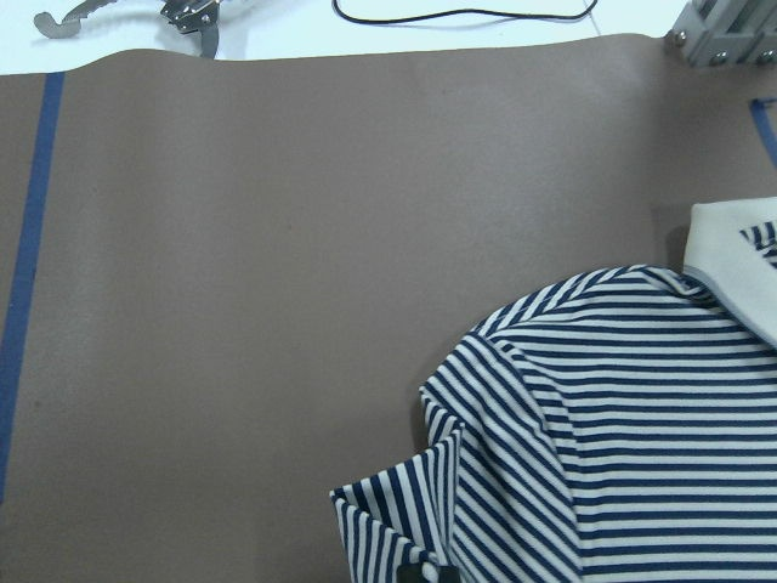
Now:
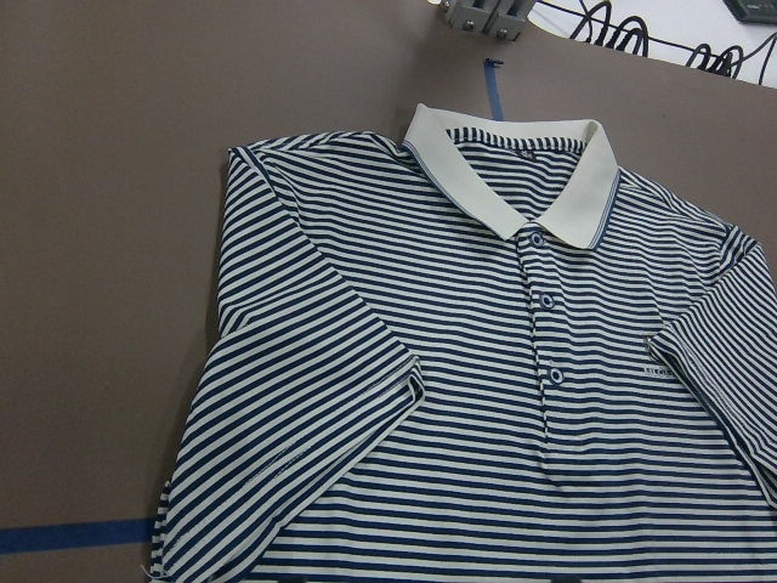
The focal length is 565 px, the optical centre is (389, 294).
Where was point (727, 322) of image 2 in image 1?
out of view
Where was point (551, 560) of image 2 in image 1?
out of view
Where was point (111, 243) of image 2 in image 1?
[334, 528]
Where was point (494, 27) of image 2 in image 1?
[755, 51]
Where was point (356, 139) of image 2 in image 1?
[622, 281]
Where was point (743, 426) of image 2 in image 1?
out of view
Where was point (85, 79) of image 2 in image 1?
[257, 277]
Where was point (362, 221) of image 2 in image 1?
[656, 410]
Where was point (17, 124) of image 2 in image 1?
[190, 367]
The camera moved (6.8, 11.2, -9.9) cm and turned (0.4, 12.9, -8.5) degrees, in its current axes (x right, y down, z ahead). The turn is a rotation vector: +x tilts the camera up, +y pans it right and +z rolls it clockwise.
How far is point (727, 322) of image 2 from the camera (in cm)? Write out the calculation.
In image 1: out of view, so can't triangulate
Depth ≈ 42.9 cm
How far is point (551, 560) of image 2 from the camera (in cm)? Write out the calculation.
In image 1: out of view, so can't triangulate
Depth ≈ 30.7 cm
